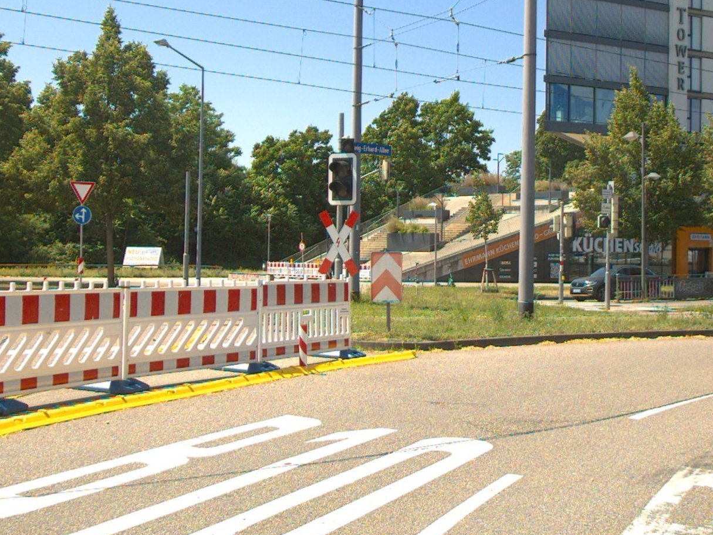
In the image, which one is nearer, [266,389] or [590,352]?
[266,389]

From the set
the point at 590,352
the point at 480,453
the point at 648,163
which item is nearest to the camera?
the point at 480,453

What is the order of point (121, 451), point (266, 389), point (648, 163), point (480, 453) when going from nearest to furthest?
point (121, 451)
point (480, 453)
point (266, 389)
point (648, 163)

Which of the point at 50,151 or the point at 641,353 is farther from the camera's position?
the point at 50,151

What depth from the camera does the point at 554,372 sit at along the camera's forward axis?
12.6 metres

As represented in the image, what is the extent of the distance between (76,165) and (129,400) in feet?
119

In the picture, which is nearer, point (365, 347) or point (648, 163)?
point (365, 347)

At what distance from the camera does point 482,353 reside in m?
14.3

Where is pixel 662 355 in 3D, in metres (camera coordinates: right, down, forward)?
(4.95, 1.35, 15.22)

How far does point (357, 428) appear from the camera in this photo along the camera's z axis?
8.18 meters

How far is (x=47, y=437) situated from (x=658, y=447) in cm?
494

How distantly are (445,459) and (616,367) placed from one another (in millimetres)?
6865

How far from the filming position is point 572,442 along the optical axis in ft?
25.9

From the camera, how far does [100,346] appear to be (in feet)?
45.6

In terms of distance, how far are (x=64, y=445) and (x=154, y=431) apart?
81 cm

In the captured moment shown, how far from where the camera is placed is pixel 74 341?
14635 millimetres

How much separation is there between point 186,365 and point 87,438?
3378 mm

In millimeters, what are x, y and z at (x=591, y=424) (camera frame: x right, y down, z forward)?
(2221, 1415, 8916)

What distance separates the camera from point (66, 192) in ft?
142

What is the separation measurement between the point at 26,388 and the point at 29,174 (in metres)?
37.6

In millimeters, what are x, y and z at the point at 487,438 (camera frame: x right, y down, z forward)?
(1109, 1380, 8022)

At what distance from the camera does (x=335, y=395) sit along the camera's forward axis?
10.1 m

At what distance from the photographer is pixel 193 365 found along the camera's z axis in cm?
1081
